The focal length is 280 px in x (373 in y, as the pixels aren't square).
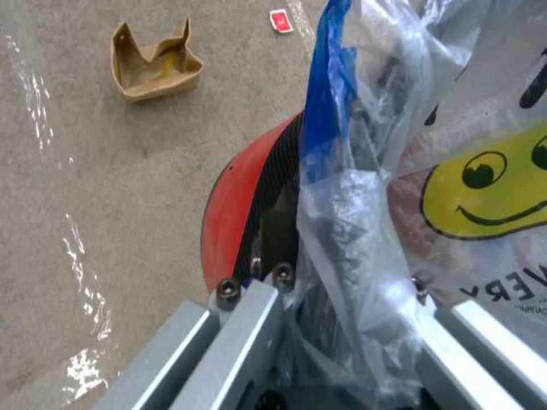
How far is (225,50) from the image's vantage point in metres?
0.58

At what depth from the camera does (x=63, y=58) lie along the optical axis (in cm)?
46.1

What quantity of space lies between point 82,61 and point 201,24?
0.733ft

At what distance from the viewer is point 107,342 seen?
0.40m

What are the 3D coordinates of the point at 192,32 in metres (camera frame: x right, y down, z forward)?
(-0.162, -0.258, 0.559)

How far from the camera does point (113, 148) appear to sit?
0.46 metres

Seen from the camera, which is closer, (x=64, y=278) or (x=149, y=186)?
(x=64, y=278)

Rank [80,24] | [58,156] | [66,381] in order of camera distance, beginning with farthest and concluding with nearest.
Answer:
[80,24], [58,156], [66,381]

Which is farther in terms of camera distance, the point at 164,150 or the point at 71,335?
the point at 164,150

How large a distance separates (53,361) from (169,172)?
25.8 centimetres

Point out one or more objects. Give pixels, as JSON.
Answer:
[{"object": "bin", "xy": [239, 205]}]

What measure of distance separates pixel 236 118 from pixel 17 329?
411 mm

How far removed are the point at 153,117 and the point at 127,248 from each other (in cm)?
17.8

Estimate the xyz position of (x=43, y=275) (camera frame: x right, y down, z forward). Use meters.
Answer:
(-0.326, 0.077, 0.390)

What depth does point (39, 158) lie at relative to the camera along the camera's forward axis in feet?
1.37

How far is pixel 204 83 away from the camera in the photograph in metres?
0.54

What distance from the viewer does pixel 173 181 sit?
0.48m

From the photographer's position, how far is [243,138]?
547 millimetres
